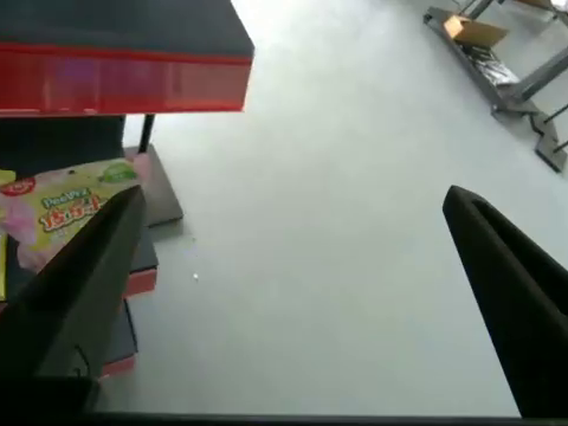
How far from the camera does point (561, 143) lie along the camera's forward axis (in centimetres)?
277.3

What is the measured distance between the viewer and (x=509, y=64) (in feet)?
10.33

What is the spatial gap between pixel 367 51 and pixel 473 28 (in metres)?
1.12

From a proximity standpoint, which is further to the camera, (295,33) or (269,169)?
(295,33)

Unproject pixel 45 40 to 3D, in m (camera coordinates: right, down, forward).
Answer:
(-0.135, -0.097, 0.212)

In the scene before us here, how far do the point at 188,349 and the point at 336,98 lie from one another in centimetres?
144.5

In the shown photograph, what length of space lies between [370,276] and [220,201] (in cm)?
65.4

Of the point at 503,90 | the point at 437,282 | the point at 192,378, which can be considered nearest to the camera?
the point at 192,378

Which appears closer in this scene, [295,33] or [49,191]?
[49,191]

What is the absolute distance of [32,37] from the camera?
0.683ft

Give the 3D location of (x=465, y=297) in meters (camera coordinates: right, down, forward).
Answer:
(0.772, 0.361, 1.709)

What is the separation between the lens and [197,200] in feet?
4.50

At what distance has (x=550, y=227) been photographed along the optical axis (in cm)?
230.0

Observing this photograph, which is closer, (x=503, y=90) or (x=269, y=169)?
(x=269, y=169)

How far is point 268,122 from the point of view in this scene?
1705mm

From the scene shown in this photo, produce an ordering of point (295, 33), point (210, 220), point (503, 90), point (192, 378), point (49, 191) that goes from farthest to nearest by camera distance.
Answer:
point (503, 90) → point (295, 33) → point (210, 220) → point (192, 378) → point (49, 191)

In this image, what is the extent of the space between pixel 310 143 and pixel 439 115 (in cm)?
105.4

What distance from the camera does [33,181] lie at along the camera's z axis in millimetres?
404

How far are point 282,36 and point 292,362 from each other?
1.66 meters

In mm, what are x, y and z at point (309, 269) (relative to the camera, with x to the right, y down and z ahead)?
(91, 206, 1442)

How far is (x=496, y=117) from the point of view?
8.787ft

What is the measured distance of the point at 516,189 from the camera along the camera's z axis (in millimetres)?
2342

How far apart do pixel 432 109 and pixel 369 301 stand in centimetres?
142.5
